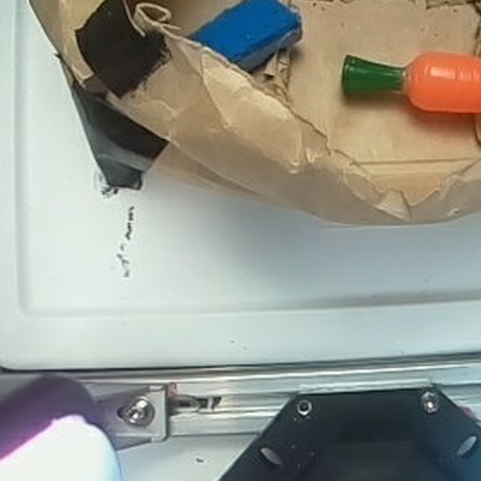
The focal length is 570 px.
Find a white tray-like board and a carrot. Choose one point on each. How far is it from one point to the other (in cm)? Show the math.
White tray-like board: pixel (168, 273), depth: about 28.8 cm
Carrot: pixel (442, 83), depth: about 26.6 cm
Offset across the image: about 16.2 cm
Depth offset = 28.8 - 26.6 = 2.2 cm
Straight-line distance = sqrt(offset across the image^2 + depth offset^2) = sqrt(16.2^2 + 2.2^2) = 16.3 cm
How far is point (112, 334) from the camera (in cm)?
28.6
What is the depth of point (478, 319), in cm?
28.0
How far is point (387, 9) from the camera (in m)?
0.297
